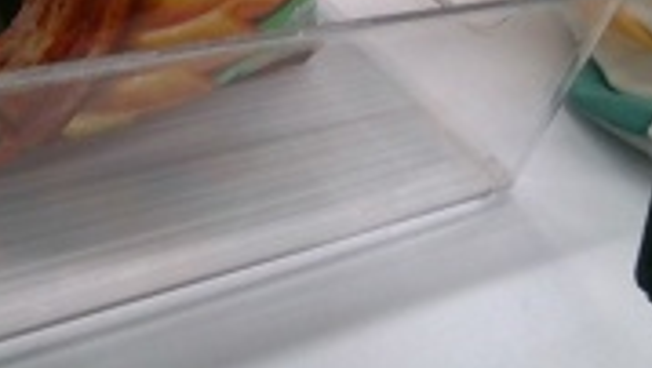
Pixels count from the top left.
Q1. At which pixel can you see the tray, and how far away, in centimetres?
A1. (413, 23), 19 cm

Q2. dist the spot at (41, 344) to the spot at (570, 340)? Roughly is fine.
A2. 14 cm

